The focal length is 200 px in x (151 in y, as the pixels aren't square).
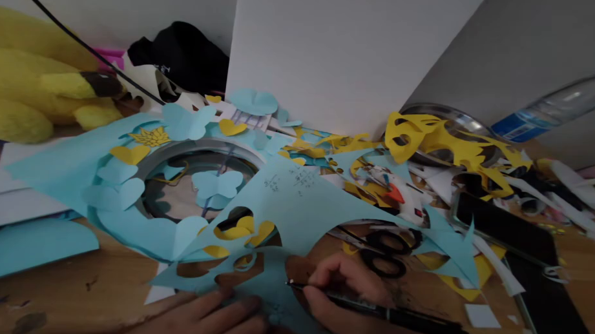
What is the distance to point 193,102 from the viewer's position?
30.3cm

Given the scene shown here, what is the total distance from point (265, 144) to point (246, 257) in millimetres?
169

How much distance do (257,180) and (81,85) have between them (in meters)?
0.26

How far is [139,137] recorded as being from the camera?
7.95 inches

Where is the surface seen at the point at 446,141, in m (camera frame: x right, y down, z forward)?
(0.229, -0.051, 0.339)

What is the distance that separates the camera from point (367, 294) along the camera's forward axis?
159mm

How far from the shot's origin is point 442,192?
0.34 meters

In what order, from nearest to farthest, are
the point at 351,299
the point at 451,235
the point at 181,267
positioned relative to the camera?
the point at 351,299
the point at 181,267
the point at 451,235

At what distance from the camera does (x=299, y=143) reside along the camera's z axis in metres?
0.32

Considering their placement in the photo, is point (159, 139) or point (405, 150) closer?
point (159, 139)

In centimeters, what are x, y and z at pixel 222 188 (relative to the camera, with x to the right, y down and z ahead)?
(-8.3, 3.2, 22.0)

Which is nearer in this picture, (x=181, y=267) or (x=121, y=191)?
(x=121, y=191)

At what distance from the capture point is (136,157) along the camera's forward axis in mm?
191

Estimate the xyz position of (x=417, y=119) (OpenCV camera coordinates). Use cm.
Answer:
(19.3, -10.2, 35.3)

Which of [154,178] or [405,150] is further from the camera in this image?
[405,150]

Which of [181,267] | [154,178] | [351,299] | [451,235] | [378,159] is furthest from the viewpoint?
[378,159]

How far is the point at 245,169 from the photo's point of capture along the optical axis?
0.880ft

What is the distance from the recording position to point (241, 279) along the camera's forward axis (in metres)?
0.20

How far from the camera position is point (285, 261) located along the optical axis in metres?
0.22

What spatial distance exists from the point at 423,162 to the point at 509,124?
0.566 ft

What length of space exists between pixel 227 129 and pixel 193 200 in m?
0.11

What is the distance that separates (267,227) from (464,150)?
32.4 centimetres

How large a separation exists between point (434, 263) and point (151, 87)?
50.7 cm
